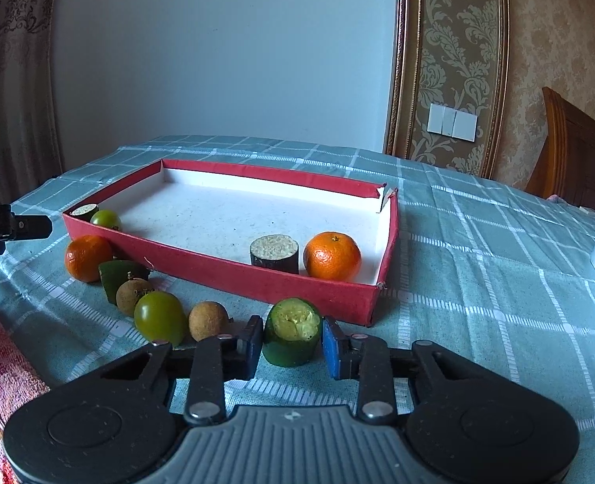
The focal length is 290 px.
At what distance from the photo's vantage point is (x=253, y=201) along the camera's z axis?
0.344m

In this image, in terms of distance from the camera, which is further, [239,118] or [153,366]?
[239,118]

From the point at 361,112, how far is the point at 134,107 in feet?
2.511

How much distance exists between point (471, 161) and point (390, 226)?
0.775m

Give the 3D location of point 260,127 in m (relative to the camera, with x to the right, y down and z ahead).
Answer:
(-0.116, -0.359, 0.874)

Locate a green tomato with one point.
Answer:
(159, 318)

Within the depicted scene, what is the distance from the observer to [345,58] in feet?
2.454

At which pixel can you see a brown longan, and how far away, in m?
[209, 320], 0.159 m

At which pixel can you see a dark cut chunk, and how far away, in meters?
[274, 253], 0.198 meters

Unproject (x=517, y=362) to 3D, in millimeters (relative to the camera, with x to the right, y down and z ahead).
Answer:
(159, 85, 155)

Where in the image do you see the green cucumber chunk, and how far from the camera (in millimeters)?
(293, 332), 134 millimeters

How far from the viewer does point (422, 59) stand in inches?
26.59

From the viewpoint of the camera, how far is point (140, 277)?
19.5 cm

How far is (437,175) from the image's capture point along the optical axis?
0.523 metres

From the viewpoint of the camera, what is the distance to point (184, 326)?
0.158m

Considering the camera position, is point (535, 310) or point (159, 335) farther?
point (535, 310)

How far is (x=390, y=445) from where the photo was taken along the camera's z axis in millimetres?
44

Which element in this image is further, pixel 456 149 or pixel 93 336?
pixel 456 149

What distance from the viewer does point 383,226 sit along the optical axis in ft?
0.955

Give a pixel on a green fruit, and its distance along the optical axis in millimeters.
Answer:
(106, 218), 237 millimeters

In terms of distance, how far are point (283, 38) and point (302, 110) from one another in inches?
9.48

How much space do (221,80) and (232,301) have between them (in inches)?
32.78

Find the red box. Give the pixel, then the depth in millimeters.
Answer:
[232, 272], 193 millimeters
